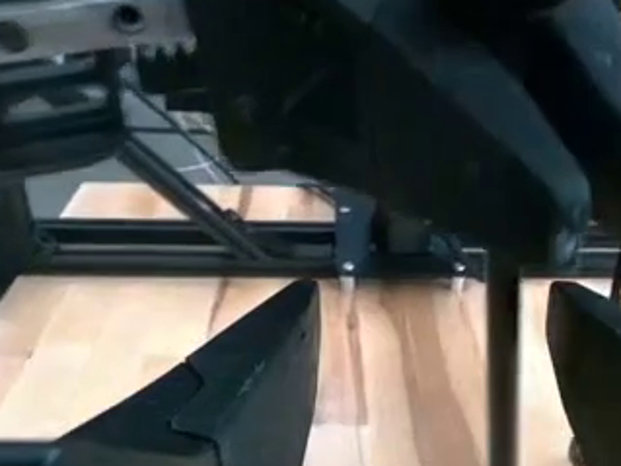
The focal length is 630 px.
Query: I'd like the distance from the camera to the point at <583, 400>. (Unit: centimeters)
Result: 8.9 cm
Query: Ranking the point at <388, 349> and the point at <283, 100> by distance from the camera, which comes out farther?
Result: The point at <388, 349>
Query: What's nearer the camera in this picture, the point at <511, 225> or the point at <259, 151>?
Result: The point at <511, 225>
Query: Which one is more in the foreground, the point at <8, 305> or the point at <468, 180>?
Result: The point at <468, 180>
